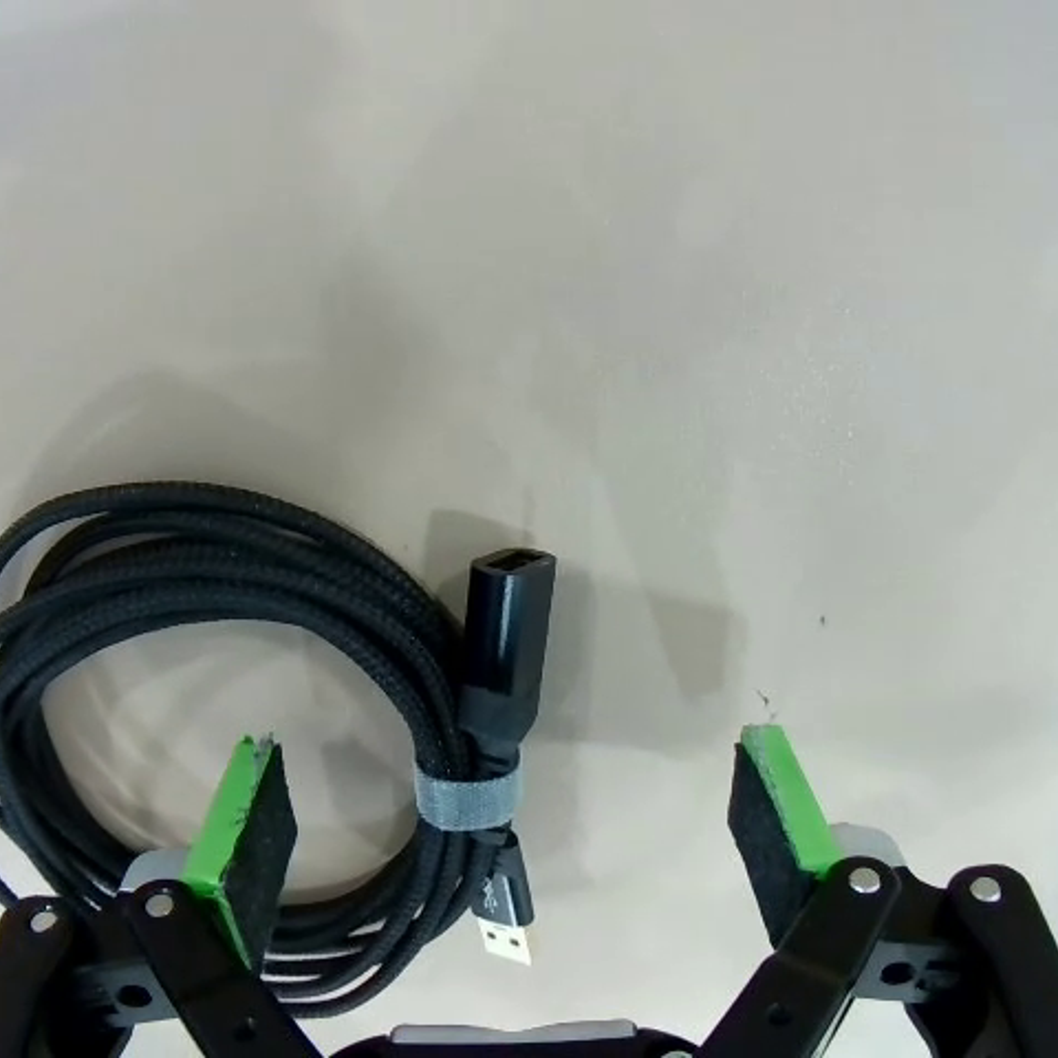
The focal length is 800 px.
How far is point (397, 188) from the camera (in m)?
0.120
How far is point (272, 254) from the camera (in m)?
0.123
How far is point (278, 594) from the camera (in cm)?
12.9
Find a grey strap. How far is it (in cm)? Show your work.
Pixel: (448, 803)
Edges: (417, 799), (521, 797)
Size in pixels = sqrt((521 - 417)^2 + (799 - 797)^2) = 104 px
Physical size ≈ 1.9 cm
Distance from the camera = focal length * physical size / size in pixels = 800 * 1.9 / 104 = 14.6 cm
